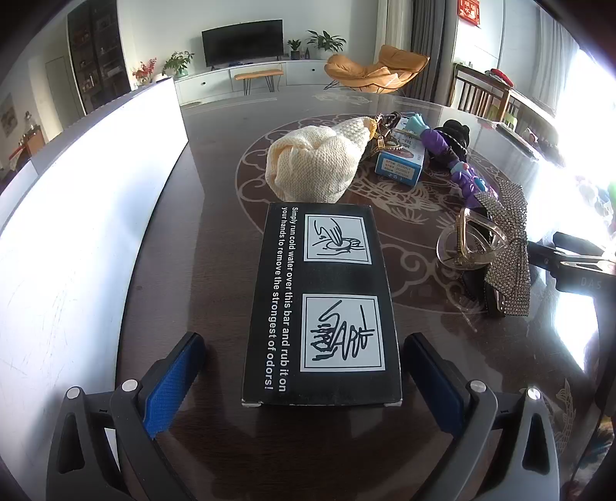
The spot at (382, 332) appears at a camera distance of 92 mm.
The spot at (381, 212) appears at a camera distance of 179 mm.
The spot at (430, 145) appears at a camera distance of 197 mm.
The spot at (214, 175) appears at a camera distance of 218 mm.
The spot at (436, 392) appears at a camera distance of 74 mm.
The spot at (353, 307) appears at a camera distance of 99 mm.
Along the camera's viewing axis, the spot at (406, 252) is 155 mm out.
